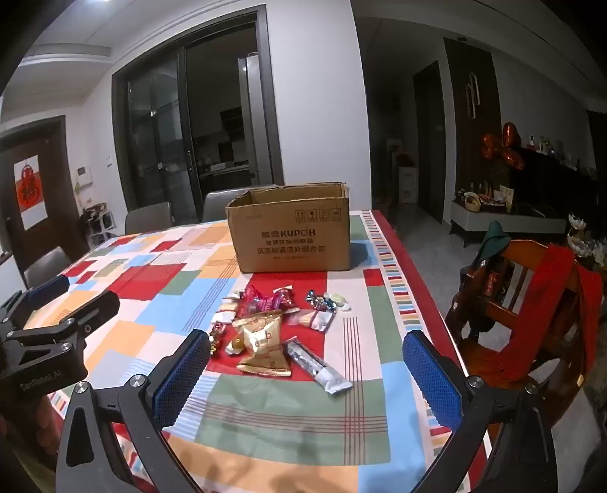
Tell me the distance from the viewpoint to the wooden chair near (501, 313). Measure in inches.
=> about 16.3 in
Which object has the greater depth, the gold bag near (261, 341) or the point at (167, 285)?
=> the point at (167, 285)
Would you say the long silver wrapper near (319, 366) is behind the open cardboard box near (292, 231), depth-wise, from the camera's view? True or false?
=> false
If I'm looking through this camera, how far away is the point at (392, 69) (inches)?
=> about 100.6 in
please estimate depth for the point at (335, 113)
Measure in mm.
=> about 1290 mm
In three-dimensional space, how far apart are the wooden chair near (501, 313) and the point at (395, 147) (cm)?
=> about 369.3 cm
